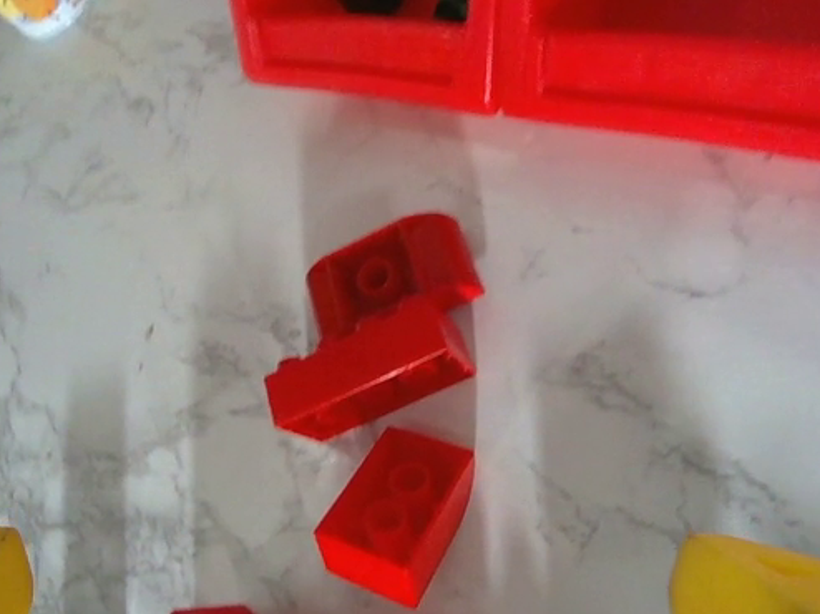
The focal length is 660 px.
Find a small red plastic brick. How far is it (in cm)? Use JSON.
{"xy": [385, 533], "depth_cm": 19.0}
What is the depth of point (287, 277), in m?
0.273
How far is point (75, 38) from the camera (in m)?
0.416
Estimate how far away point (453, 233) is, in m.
0.230
